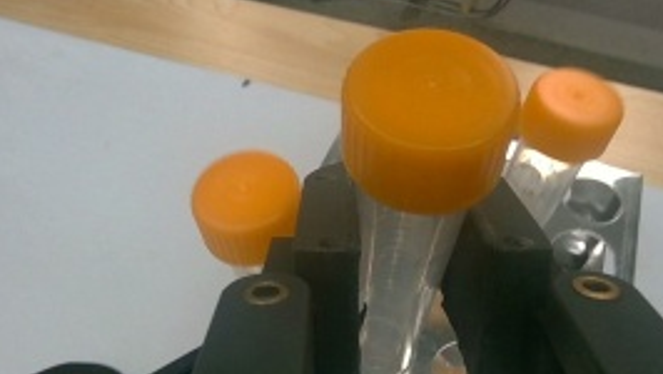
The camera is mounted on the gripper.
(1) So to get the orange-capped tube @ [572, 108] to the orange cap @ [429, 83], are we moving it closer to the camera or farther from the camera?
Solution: Closer
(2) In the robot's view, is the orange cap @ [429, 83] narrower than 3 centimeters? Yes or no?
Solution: Yes
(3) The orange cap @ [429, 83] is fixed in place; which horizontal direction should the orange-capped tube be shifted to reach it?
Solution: Left
